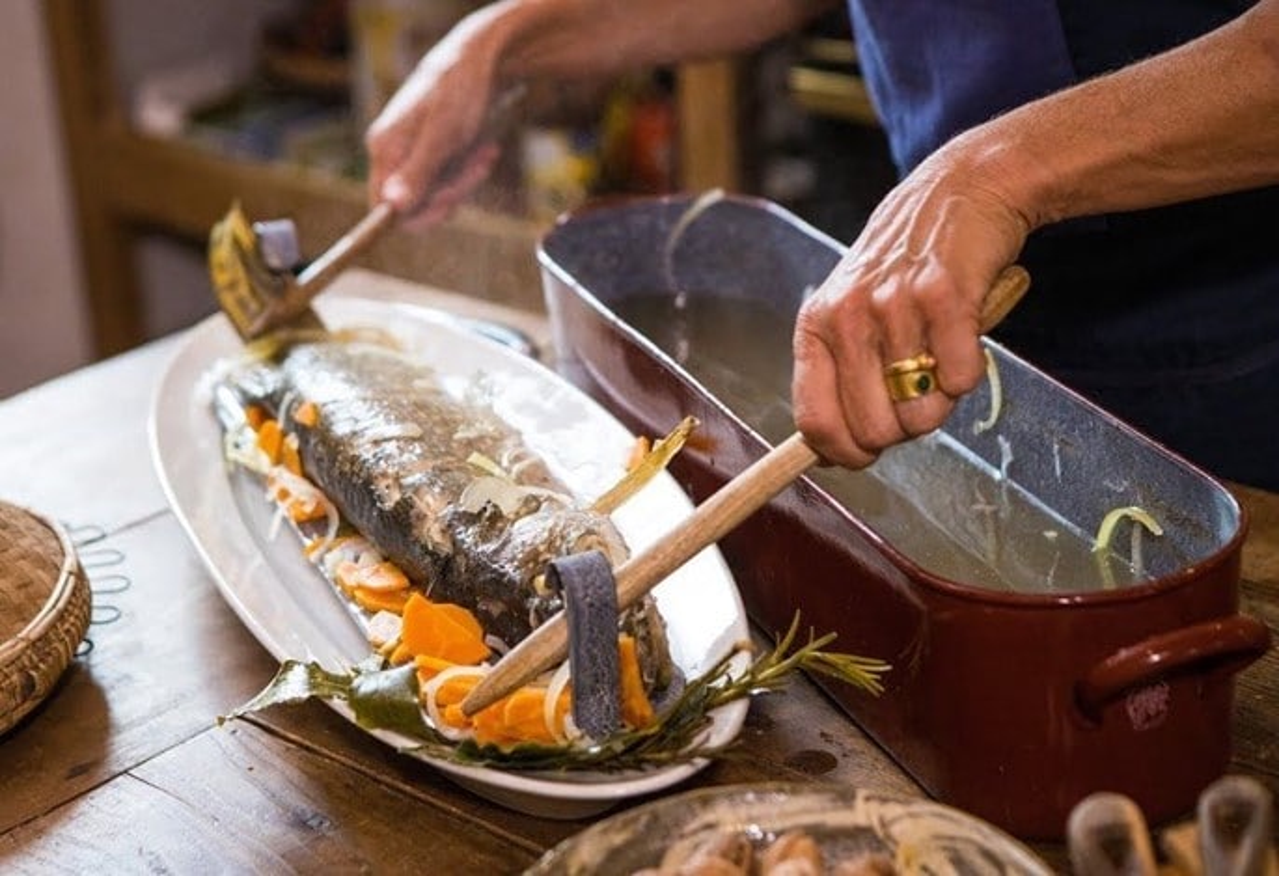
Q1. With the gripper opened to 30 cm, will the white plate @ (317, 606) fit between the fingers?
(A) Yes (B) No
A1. (A) Yes

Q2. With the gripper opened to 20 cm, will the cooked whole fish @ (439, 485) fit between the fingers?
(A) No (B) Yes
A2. (B) Yes

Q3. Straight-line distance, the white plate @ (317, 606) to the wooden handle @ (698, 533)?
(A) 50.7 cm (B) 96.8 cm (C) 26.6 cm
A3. (C) 26.6 cm

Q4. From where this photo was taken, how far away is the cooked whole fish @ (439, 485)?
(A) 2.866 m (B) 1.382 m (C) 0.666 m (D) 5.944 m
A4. (B) 1.382 m

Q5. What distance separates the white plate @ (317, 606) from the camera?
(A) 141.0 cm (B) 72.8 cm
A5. (A) 141.0 cm

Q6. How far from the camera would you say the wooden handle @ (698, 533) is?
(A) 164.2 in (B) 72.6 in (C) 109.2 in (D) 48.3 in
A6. (D) 48.3 in

